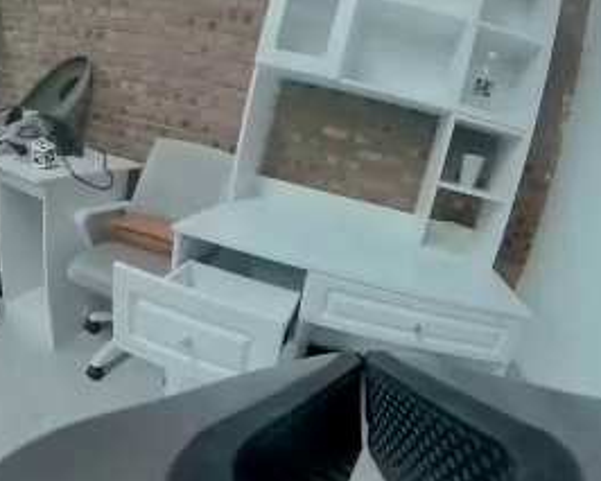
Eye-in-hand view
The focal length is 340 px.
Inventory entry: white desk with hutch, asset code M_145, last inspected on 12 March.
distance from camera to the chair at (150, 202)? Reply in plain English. The chair at (150, 202) sits 1.51 meters from the camera.
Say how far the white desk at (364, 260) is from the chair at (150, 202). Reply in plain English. The segment joining the white desk at (364, 260) and the chair at (150, 202) has a length of 1.03 meters.
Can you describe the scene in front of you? I see a white desk with a shelved hutch on top, set against a brick wall. To its left are a light-coloured office chair with an orange-brown cushion and another white piece of furniture with several items on it. My gripper's dark fingers are at the bottom of the view.
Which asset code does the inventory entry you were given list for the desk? The asset code listed for the desk is M_145.
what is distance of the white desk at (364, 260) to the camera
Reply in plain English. The white desk at (364, 260) lies at roughly 0.97 meters from the camera.
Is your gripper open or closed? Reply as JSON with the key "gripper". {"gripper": "closed"}
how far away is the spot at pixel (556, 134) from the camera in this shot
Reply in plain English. The z-distance from the camera to the spot at pixel (556, 134) is 1.21 meters.
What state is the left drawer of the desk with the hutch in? Pulled open
